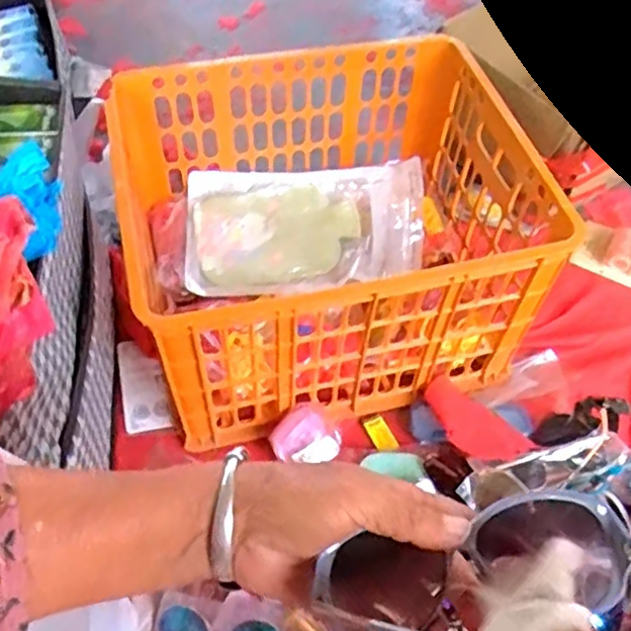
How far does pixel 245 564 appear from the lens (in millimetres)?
308

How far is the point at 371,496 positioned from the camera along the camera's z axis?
0.303 m

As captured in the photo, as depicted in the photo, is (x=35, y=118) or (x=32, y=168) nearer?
(x=32, y=168)

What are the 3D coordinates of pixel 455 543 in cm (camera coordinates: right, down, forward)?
(6.2, 10.2, 29.8)

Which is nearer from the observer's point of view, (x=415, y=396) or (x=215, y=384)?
(x=215, y=384)

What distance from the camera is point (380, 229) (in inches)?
37.75

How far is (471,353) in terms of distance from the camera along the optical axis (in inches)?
33.64

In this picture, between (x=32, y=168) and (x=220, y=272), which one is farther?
(x=220, y=272)

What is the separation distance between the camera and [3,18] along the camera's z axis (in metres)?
1.237

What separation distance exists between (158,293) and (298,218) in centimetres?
23.2

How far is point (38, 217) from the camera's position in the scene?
0.585 metres

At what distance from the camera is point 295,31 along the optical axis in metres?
1.552

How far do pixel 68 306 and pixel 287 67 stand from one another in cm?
44.6

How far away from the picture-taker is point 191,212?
96.7 centimetres

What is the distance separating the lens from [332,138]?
1.005 metres

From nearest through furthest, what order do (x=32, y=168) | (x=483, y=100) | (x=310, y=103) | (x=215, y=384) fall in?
1. (x=32, y=168)
2. (x=215, y=384)
3. (x=483, y=100)
4. (x=310, y=103)

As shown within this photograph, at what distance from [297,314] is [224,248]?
32.0 cm

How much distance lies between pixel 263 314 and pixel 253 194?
404 millimetres

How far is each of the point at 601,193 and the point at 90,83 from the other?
99.6 cm

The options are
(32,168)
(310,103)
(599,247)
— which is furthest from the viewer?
(599,247)

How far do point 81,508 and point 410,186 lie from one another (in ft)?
2.533

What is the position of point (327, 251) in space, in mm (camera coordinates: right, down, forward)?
(16, -90, 938)

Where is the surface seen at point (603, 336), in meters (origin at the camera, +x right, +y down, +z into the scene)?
(0.418, 0.030, 0.969)
